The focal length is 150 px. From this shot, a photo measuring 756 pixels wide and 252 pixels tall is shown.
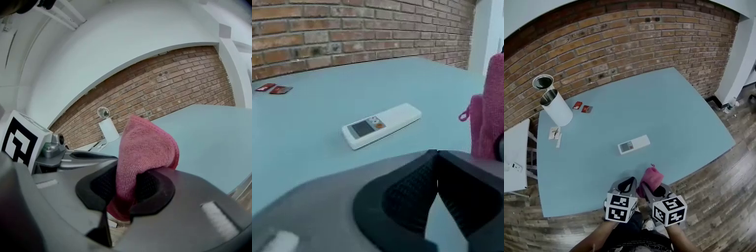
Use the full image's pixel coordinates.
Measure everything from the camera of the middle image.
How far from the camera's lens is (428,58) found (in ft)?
3.196

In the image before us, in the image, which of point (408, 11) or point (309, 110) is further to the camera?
point (408, 11)

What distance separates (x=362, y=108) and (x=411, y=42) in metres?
0.715

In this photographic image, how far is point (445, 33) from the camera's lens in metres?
0.926

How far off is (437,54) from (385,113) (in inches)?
38.14

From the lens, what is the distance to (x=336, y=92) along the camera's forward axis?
464 millimetres

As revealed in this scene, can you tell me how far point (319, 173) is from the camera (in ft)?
0.778

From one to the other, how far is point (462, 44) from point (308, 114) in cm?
142.2

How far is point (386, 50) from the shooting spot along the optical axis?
79.1 centimetres

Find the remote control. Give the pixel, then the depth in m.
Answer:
[381,125], 0.285 m

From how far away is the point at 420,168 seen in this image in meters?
0.090

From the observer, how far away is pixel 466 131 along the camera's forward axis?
0.851 ft

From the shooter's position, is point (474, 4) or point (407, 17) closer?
point (407, 17)

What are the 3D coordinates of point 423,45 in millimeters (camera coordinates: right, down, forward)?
(299, -560, 895)

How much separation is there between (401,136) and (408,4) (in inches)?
33.30

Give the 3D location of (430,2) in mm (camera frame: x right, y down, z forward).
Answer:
(303, -841, 725)

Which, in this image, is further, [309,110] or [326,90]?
[326,90]

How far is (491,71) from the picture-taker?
0.081m
